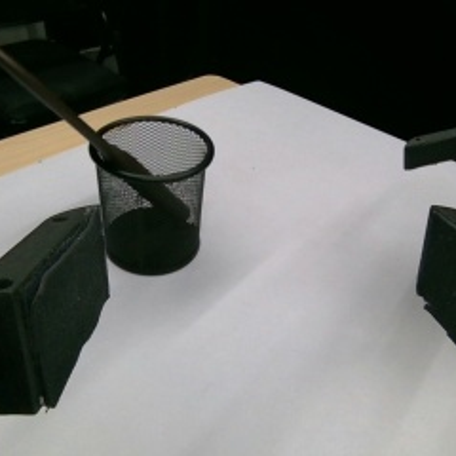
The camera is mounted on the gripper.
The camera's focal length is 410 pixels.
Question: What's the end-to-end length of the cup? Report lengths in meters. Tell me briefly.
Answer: It's about 0.127 m long.

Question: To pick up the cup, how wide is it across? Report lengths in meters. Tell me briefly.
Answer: Close to 0.075 m.

